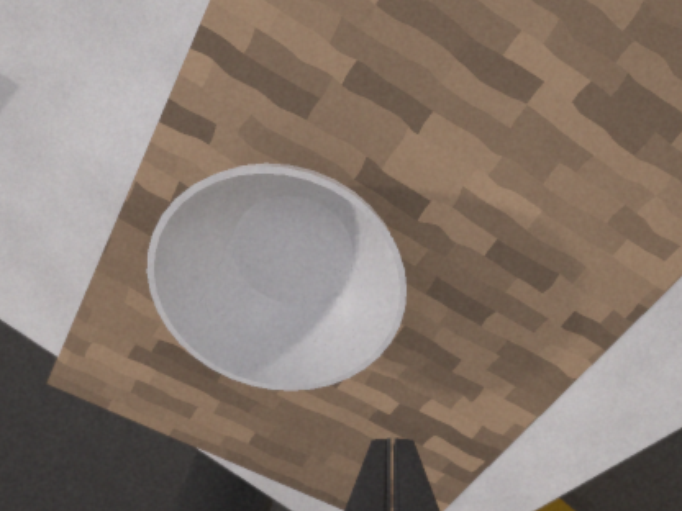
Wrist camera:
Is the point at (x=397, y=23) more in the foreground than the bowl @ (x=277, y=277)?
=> Yes.
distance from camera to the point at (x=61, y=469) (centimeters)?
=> Around 154.9 centimeters.
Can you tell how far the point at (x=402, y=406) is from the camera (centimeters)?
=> Around 32.7 centimeters.
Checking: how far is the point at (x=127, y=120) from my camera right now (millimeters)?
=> Around 265 millimeters.
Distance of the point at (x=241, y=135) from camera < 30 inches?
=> Yes.
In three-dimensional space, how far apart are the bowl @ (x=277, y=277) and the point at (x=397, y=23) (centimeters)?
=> Around 13.6 centimeters.
